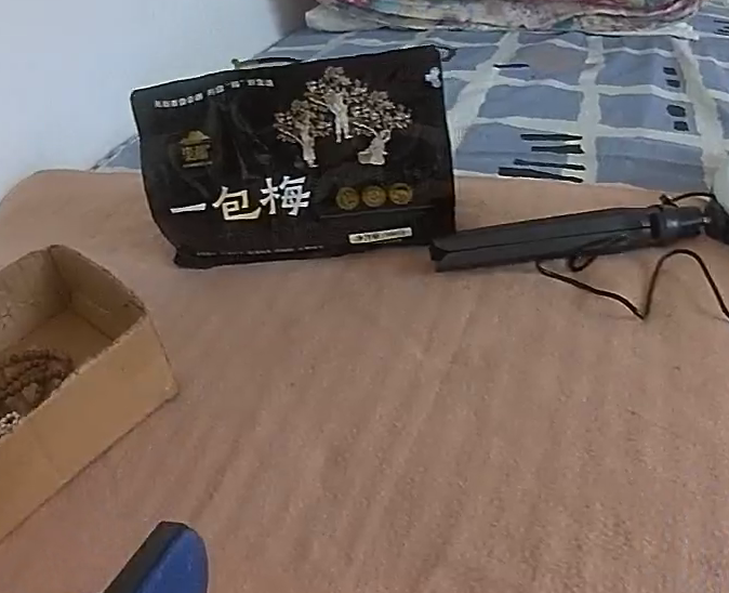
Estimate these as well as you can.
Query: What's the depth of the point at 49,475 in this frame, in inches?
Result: 13.7 in
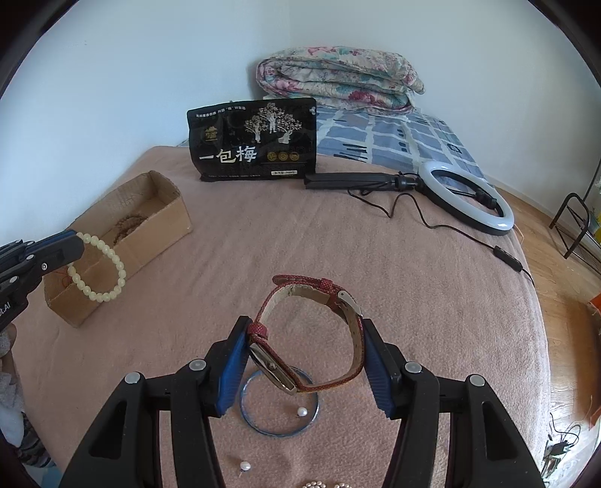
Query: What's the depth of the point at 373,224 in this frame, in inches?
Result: 13.0 in
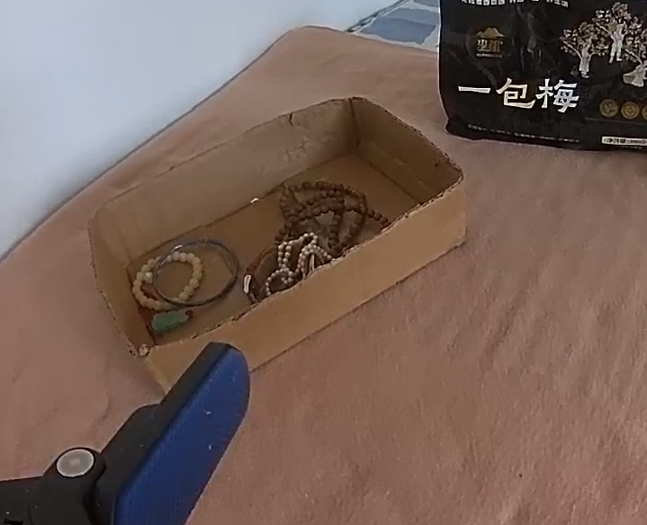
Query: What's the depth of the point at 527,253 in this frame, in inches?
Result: 15.5 in
